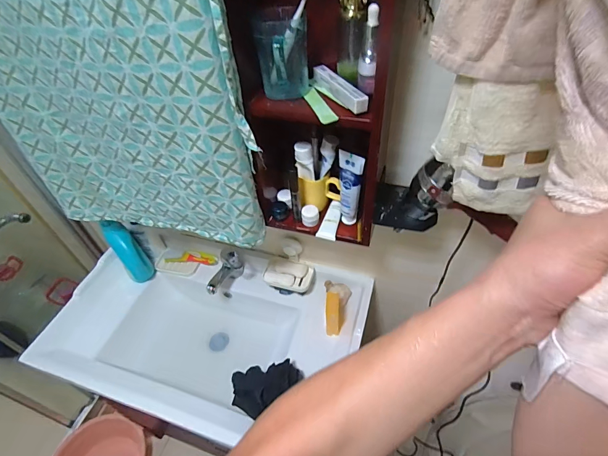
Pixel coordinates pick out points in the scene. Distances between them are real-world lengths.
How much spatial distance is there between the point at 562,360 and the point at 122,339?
3.374 feet

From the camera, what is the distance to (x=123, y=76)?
1.702 ft

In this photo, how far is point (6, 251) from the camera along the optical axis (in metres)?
1.486

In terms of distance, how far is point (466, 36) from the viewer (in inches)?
13.51

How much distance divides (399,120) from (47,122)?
2.188 ft

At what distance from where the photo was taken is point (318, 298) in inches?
38.58

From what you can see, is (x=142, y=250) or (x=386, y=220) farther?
(x=142, y=250)

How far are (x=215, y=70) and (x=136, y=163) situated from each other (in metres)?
0.297

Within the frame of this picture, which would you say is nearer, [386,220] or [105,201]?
[386,220]

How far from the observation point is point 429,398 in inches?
9.96

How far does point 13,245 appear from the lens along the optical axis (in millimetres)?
1507

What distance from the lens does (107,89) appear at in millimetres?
552

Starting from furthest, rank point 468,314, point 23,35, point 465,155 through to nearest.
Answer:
point 23,35
point 465,155
point 468,314

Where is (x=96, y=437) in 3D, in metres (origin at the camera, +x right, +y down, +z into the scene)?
(-0.798, 0.802, 1.366)

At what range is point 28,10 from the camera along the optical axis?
500 mm

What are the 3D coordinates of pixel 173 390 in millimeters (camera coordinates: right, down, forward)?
(-367, 454, 988)

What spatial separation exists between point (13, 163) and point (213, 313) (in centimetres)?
72.7

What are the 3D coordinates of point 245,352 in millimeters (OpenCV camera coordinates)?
(-172, 365, 1038)

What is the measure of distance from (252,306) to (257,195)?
1.653 ft

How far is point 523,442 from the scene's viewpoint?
0.810ft

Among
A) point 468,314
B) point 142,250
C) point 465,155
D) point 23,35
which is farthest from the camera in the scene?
point 142,250

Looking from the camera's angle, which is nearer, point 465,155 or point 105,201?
point 465,155

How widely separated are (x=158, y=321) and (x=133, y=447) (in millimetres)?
724
